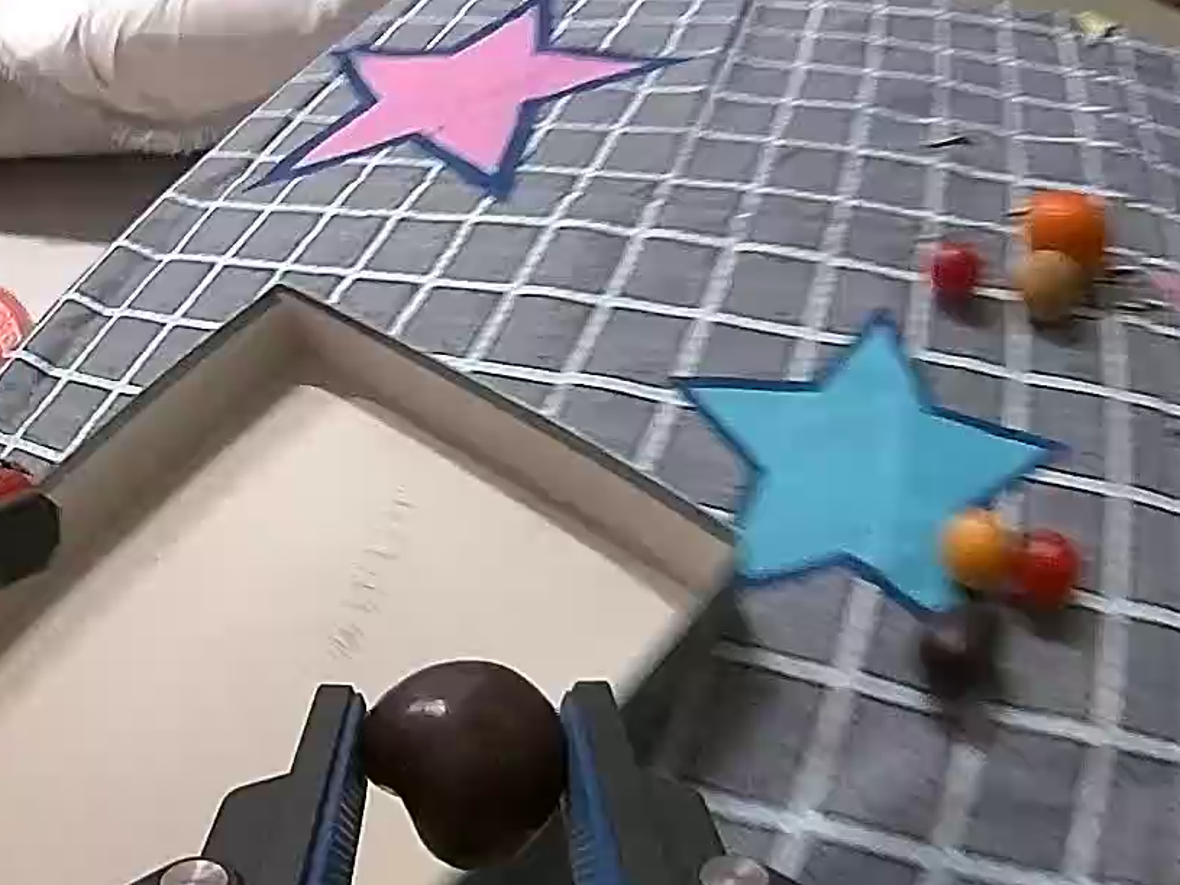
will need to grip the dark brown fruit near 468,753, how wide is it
24 mm
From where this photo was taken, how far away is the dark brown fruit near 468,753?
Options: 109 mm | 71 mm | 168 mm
109 mm
